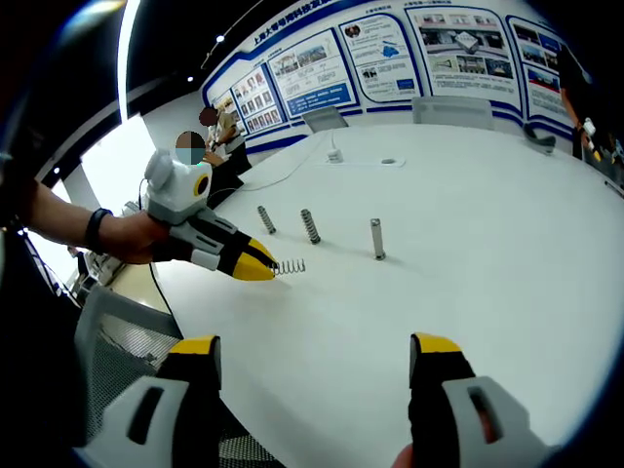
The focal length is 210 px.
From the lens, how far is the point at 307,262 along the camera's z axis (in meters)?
0.298

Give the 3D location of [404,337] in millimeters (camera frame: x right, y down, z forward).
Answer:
(86, 94, 171)

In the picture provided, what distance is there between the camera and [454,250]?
226mm

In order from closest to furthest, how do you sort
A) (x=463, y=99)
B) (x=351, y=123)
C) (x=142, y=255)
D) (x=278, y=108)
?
(x=142, y=255), (x=463, y=99), (x=351, y=123), (x=278, y=108)

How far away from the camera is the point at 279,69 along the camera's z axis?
2059 mm

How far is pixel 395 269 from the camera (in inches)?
9.41

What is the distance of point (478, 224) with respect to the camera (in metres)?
0.242

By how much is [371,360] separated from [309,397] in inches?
2.71

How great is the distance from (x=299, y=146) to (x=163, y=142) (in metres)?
4.057

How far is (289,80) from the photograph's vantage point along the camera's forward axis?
213.7cm

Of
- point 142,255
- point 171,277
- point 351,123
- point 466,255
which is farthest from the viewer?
point 351,123

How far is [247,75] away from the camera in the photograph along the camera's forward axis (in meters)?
2.366

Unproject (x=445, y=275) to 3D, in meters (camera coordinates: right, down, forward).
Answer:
(0.152, 0.040, 0.205)

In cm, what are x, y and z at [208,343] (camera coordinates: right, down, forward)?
(-6.0, 5.7, 9.2)

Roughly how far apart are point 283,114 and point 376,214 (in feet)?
9.869

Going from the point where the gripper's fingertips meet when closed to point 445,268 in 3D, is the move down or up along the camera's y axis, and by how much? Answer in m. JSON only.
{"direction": "up", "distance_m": 0.028}

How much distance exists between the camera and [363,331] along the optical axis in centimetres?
19.2

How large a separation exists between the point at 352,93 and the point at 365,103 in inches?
7.74

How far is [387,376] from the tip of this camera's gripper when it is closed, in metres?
0.087

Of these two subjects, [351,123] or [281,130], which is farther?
[281,130]

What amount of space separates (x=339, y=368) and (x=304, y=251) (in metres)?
0.189

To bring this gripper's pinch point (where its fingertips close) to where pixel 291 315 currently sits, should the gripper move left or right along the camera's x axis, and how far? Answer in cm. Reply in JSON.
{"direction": "left", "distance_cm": 3.4}

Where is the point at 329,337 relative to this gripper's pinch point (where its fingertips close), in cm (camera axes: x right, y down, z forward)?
(1.0, 3.9, 7.2)

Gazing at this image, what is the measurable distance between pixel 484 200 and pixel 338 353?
13.85 inches

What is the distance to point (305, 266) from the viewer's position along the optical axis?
0.957 feet

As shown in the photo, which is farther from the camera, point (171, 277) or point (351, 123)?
point (351, 123)

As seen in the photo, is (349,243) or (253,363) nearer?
(253,363)
